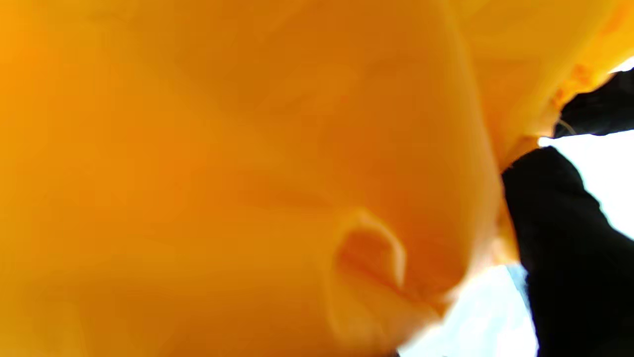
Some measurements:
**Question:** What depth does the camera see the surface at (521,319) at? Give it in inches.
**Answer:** 28.8 inches.

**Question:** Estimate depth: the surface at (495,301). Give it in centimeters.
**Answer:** Its depth is about 71.0 centimeters.

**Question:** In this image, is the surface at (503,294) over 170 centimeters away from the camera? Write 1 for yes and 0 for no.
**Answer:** 0

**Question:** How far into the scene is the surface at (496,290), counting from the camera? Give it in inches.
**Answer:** Maybe 28.2 inches.

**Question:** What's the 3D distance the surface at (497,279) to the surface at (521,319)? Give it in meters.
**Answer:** 0.135 meters or so.

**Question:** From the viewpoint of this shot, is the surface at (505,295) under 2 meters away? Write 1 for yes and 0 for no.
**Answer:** 1

